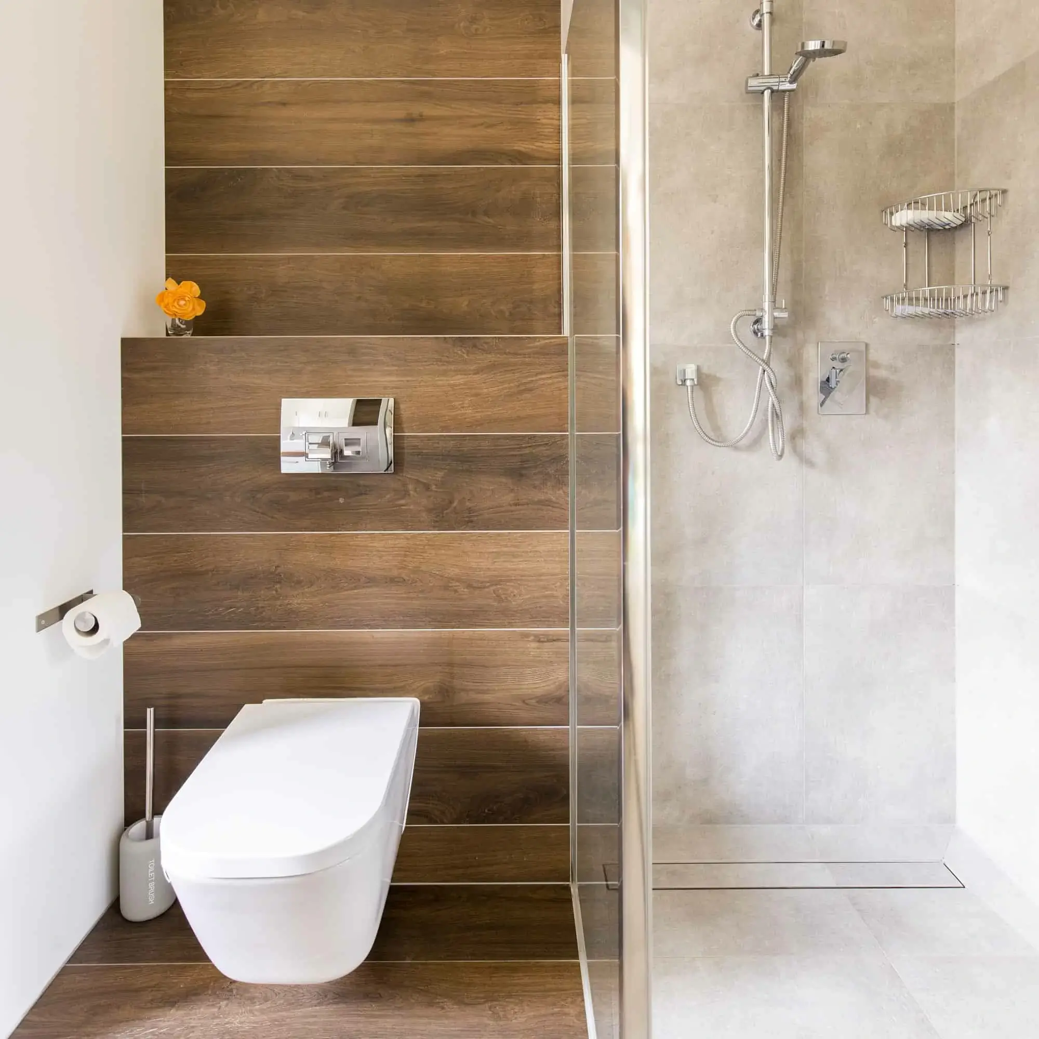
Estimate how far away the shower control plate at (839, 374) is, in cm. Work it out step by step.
Edge pixels: (842, 342), (842, 415)
Real size parallel to the image plane ≈ 17.4 cm
Size in the image = 415 - 342 = 73 px
Focal length ≈ 840 px
Depth = focal length · real size / size in the image = 840 · 17.4 / 73 = 200.2 cm
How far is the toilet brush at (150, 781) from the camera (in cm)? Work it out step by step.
Edge pixels: (150, 707), (148, 839)
Real size parallel to the image plane ≈ 28.7 cm
Size in the image = √((150 - 148)² + (839 - 707)²) = 132 px
Depth = focal length · real size / size in the image = 840 · 28.7 / 132 = 182.6 cm
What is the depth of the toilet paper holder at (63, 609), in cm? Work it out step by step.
Edge pixels: (35, 626), (94, 594)
Real size parallel to the image plane ≈ 12.6 cm
Size in the image = √((94 - 35)² + (626 - 594)²) = 67 px
Depth = focal length · real size / size in the image = 840 · 12.6 / 67 = 158.0 cm
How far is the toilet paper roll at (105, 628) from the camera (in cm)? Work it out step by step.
Edge pixels: (65, 640), (136, 604)
Real size parallel to the image plane ≈ 15.4 cm
Size in the image = √((136 - 65)² + (640 - 604)²) = 80 px
Depth = focal length · real size / size in the image = 840 · 15.4 / 80 = 161.7 cm
